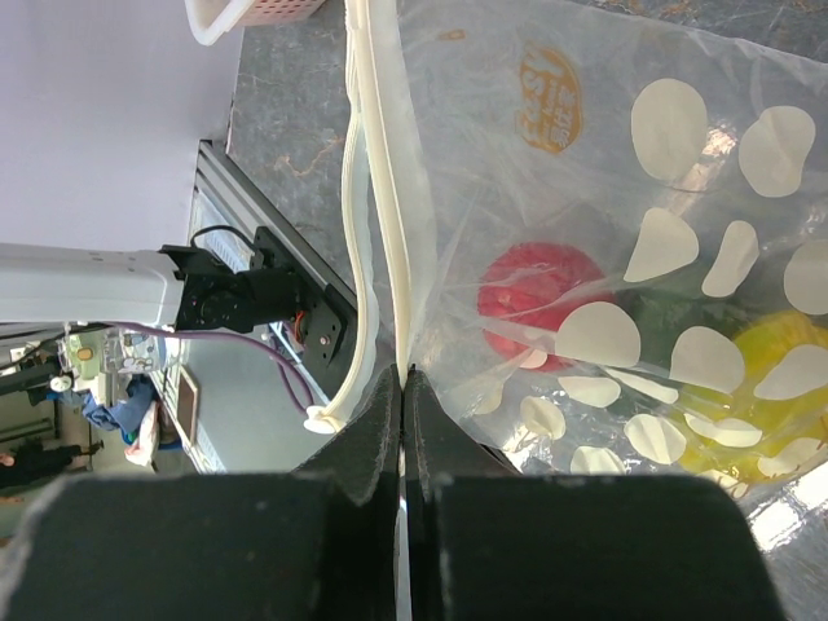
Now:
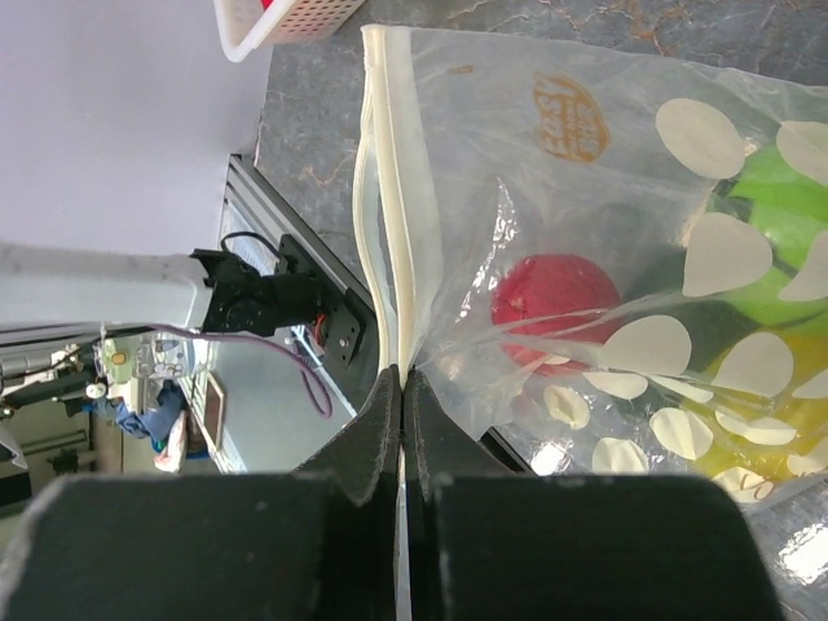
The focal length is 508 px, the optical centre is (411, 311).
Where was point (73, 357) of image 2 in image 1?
[35, 352]
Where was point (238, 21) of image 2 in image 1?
[208, 2]
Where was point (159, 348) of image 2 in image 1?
[128, 342]
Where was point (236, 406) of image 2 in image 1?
[210, 402]
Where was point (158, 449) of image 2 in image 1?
[129, 441]
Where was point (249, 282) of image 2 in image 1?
[222, 274]
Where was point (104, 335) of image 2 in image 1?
[68, 331]
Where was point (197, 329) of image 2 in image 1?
[169, 326]
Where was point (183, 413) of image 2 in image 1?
[154, 404]
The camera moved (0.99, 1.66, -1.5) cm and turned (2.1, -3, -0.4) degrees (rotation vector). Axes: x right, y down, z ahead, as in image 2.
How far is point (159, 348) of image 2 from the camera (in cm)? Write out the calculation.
In image 1: (128, 342)
Lens distortion: small
With the camera's turn undone = (128, 342) rotated by (-2.1, 3, 0.4) degrees = (161, 358)
Parallax in y = 358 - 348 = 10 px
Pixels from centre = 358 - 311 = 47 px
Depth = (focal length × move down - pixels from centre × move ahead) / parallax = (508 × 1.66 - 47 × (-1.5)) / 10 = (843.28 - (-70.5)) / 10 = 913.78 / 10 = 91.4 cm
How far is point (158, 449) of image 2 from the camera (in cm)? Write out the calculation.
In image 1: (129, 441)
Lens distortion: small
With the camera's turn undone = (129, 441) rotated by (-2.1, 3, 0.4) degrees = (159, 455)
Parallax in y = 455 - 449 = 6 px, too small to triangulate
Estimated depth ≈ 157.9 cm
